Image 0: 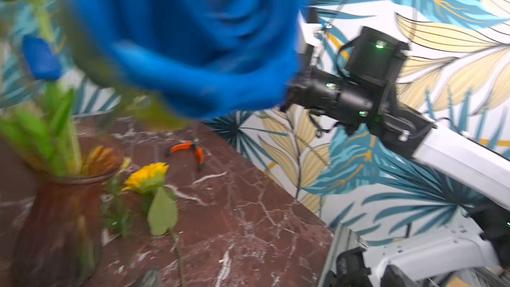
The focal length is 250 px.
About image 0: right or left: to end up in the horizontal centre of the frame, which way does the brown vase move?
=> Right
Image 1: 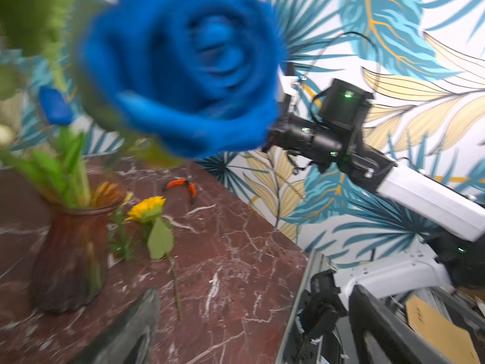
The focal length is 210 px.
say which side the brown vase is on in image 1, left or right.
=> Left
